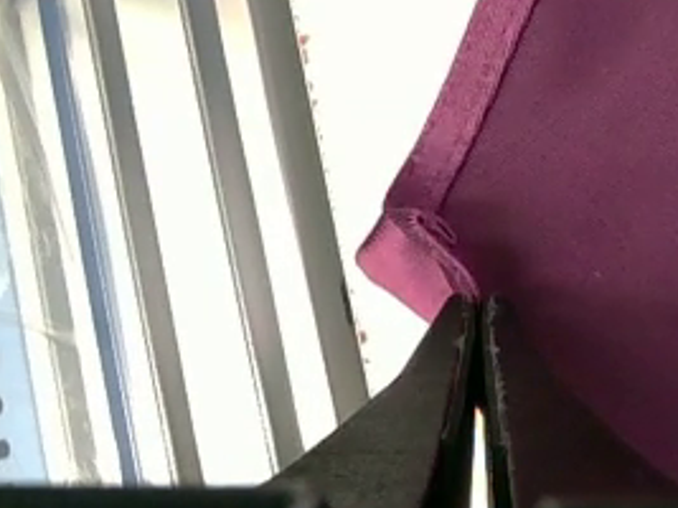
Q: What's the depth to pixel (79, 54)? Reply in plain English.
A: From the viewpoint of this photo, pixel (79, 54) is 24.2 cm away.
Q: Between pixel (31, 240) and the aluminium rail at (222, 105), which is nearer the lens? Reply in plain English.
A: In this photo, of the aluminium rail at (222, 105) and pixel (31, 240), the one closer to the camera is the aluminium rail at (222, 105).
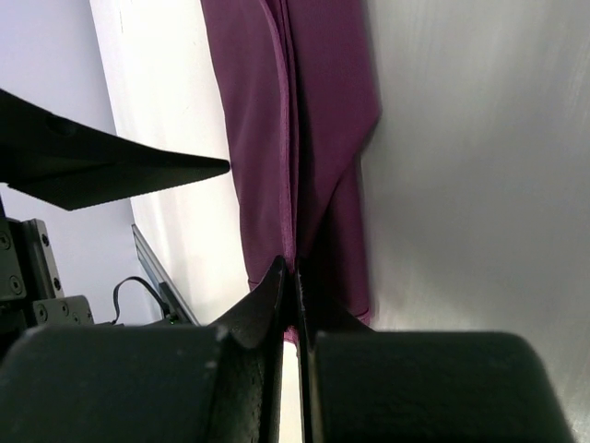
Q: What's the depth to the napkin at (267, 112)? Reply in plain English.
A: From the viewpoint of this photo, the napkin at (267, 112) is 14.3 cm away.
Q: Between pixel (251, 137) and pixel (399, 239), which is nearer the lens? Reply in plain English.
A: In this photo, of pixel (399, 239) and pixel (251, 137), the one closer to the camera is pixel (399, 239).
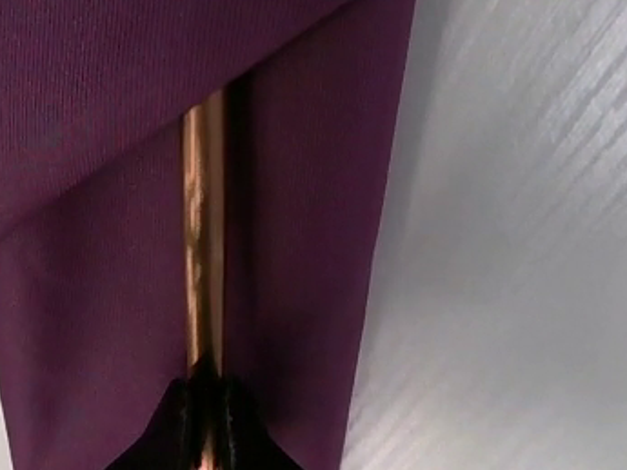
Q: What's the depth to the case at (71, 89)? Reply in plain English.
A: From the viewpoint of this photo, the case at (71, 89) is 9.7 cm away.
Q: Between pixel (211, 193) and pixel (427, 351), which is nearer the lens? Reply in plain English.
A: In this photo, of pixel (427, 351) and pixel (211, 193), the one closer to the camera is pixel (211, 193).
